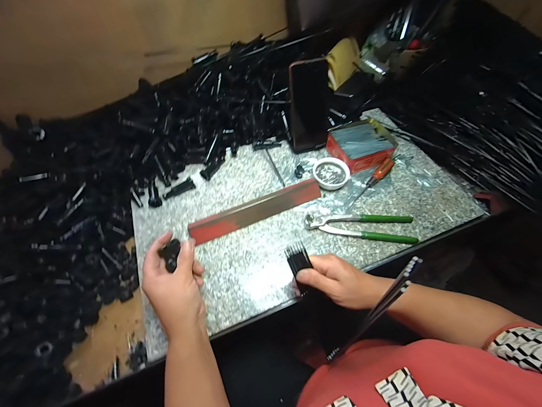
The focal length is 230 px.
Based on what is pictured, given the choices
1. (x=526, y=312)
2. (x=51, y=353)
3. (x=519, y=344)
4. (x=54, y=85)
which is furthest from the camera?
(x=526, y=312)

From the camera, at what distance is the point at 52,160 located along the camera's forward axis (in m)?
0.532

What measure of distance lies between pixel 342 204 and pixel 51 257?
52.9 centimetres

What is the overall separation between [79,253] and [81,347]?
0.150 metres

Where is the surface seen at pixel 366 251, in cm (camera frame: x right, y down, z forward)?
(17.0, 8.5, 41.5)

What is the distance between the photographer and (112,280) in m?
0.401

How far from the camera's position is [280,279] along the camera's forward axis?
38.8cm

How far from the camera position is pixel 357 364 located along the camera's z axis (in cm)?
34.3

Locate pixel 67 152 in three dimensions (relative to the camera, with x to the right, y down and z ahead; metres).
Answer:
(-0.476, -0.120, 0.544)

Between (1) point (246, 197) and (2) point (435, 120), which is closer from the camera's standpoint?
(1) point (246, 197)

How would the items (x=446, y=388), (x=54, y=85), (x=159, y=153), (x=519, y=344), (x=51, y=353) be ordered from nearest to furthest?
(x=446, y=388) → (x=519, y=344) → (x=51, y=353) → (x=159, y=153) → (x=54, y=85)

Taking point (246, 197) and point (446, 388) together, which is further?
point (246, 197)

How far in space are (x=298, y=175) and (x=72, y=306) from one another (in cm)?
45.8

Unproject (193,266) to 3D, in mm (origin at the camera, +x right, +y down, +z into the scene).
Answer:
(-110, 90, 330)

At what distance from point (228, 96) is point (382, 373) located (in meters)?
0.570

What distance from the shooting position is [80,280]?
0.394 meters

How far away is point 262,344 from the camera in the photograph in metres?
0.475

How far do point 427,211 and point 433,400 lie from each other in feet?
1.113

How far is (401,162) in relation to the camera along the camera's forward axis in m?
0.530

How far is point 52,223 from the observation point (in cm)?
41.8

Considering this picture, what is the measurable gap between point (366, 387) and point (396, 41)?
797 millimetres

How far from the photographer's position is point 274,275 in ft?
1.283

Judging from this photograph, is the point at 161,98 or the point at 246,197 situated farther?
the point at 161,98
